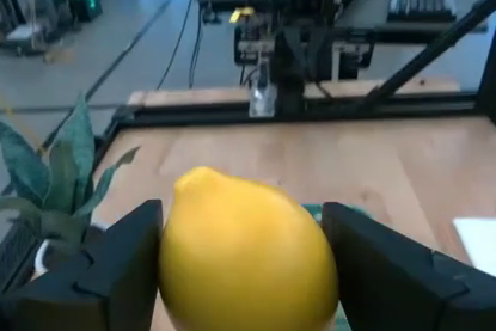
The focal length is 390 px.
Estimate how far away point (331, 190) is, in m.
0.601
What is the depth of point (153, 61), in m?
3.393
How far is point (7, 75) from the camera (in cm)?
353.4
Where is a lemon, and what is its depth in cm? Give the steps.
Pixel: (248, 265)
Endpoints: (160, 253), (337, 296)
Apparent size = sqrt((337 - 160)^2 + (296 - 253)^2) = 182 px
Real size ≈ 4.1 cm
Distance from the camera = focal length * real size / apparent size = 390 * 4.1 / 182 = 8.8 cm
